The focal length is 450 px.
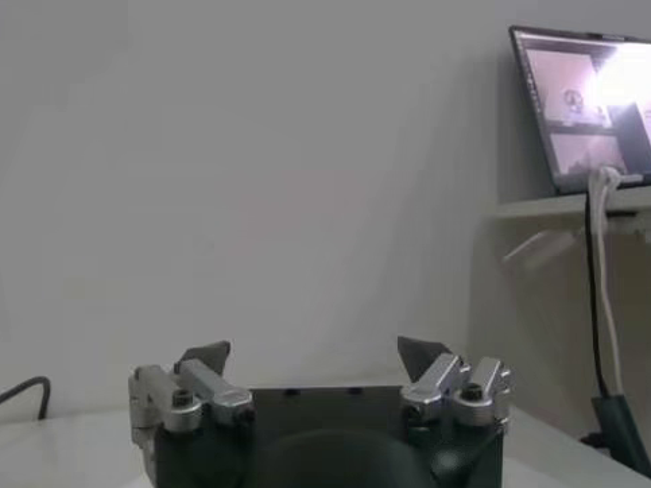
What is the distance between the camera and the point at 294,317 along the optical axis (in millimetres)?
558

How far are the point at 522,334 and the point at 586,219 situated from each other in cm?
26.1

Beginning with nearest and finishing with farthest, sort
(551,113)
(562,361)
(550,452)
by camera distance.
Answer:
(550,452)
(551,113)
(562,361)

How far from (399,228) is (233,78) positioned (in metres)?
0.281

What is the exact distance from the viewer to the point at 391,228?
0.594m

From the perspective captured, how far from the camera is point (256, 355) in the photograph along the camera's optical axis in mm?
545

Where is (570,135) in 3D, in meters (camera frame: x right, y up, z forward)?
(0.321, 0.142, 0.598)

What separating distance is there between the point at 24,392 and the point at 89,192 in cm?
23.4

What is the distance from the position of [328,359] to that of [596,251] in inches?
12.70

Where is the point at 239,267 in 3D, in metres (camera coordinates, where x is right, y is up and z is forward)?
(-0.105, -0.029, 0.535)

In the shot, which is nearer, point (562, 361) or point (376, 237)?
point (376, 237)

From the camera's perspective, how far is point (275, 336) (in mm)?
551

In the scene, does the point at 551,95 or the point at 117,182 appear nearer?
the point at 117,182

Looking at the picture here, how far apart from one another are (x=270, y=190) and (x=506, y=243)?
1.131 feet

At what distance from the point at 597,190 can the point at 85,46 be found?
55.6 cm

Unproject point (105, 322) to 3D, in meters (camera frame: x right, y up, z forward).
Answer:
(-0.251, -0.090, 0.492)

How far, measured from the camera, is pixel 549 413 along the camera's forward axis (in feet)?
2.190

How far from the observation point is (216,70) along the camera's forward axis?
0.523 m

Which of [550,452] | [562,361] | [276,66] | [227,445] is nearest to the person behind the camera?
[227,445]

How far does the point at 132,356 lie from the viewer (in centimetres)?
50.2

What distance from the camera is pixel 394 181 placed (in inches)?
23.39

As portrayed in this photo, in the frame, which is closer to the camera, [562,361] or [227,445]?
[227,445]

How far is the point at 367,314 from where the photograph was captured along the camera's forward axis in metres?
0.586
